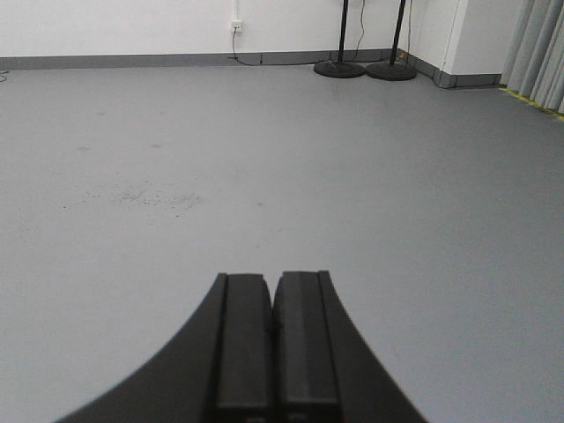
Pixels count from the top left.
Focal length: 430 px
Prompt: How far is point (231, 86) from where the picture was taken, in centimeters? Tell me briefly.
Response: Point (231, 86) lies at roughly 293.4 cm from the camera.

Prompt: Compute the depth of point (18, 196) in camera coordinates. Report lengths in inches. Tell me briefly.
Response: In this image, the depth of point (18, 196) is roughly 68.4 in.

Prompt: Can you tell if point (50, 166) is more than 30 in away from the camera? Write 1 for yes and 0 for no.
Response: 1

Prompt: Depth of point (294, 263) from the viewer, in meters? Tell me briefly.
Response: Point (294, 263) has a depth from the camera of 1.437 m.

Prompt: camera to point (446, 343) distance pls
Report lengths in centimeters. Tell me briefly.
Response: Looking through the camera, point (446, 343) is about 118.1 cm away.

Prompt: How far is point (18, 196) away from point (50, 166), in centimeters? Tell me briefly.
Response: The distance of point (18, 196) from point (50, 166) is about 25.3 cm.

